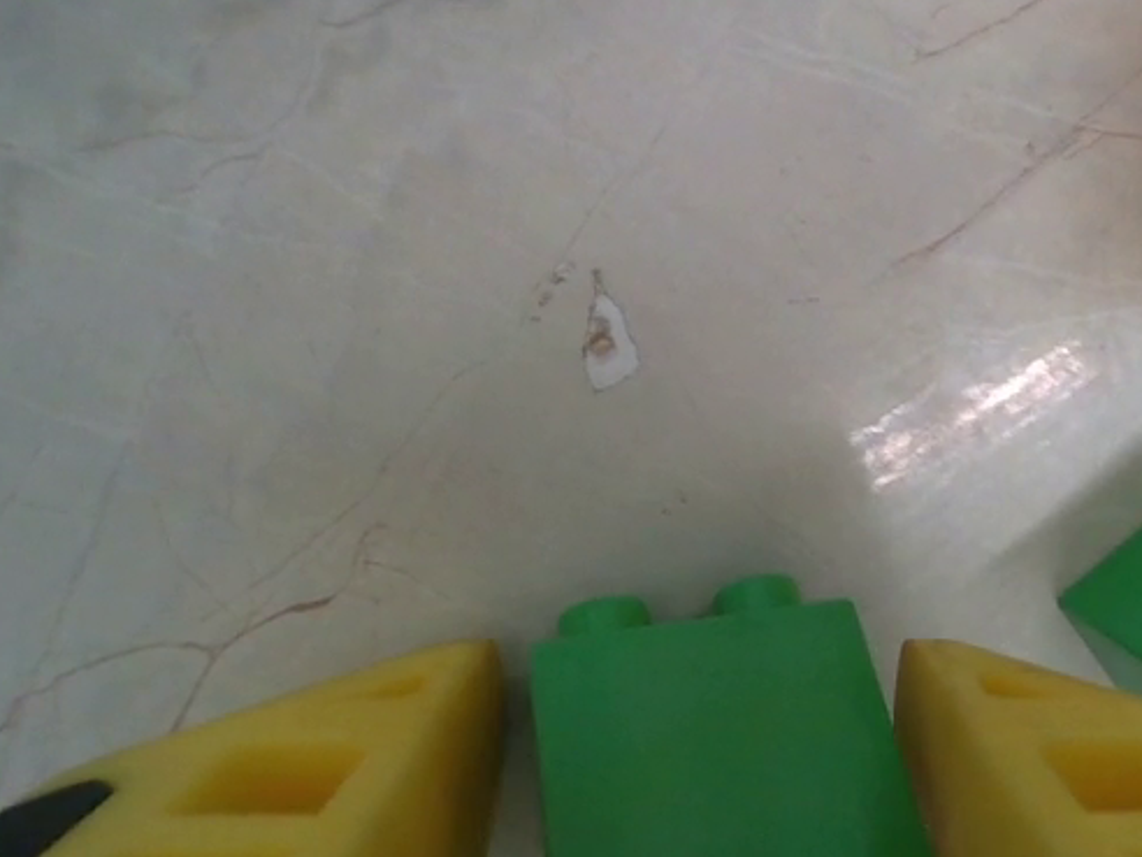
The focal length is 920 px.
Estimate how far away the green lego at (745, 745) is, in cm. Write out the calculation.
Actual size ≈ 3.1 cm
Edge pixels: (540, 762), (892, 733)
Apparent size = √((892 − 540)² + (762 − 733)²) = 353 px
Depth = focal length × actual size ÷ apparent size = 920 × 3.1 ÷ 353 = 8.1 cm
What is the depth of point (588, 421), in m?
0.093
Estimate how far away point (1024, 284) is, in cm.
10.1
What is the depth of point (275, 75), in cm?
8.2
